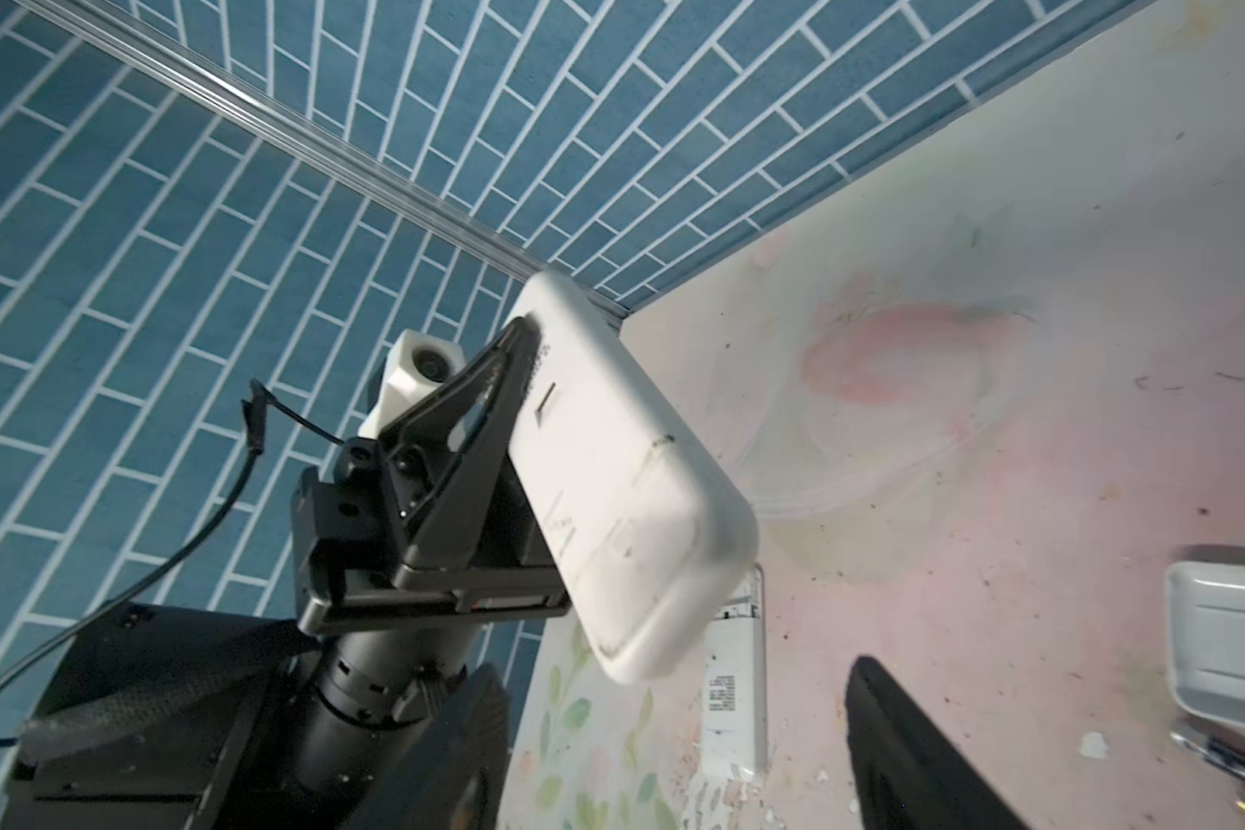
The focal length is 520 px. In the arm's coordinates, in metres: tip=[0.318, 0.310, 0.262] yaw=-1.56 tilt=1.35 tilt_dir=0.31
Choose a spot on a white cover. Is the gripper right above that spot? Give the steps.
White cover: pixel (1244, 649)
Going straight down, the gripper lands at: (1154, 793)
Offset right in the picture ≈ 0.051 m
Offset up in the picture ≈ 0.037 m
Picture right, in the arm's axes = (cos(yaw), sin(yaw)) = (cos(-1.56), sin(-1.56)) = (0.011, -1.000)
Picture up, in the arm's axes = (-sin(yaw), cos(yaw)) = (1.000, 0.011)
Move = offset right × picture right + offset up × picture up = 0.051 × (0.011, -1.000) + 0.037 × (1.000, 0.011) = (0.038, -0.051) m
Target = tip + move = (0.318, 0.310) + (0.038, -0.051) = (0.356, 0.259) m
Length of the move = √(0.038² + (-0.051)²) = 0.064 m
Lined up (within 0.02 m)? 0.064 ≥ 0.02, so no
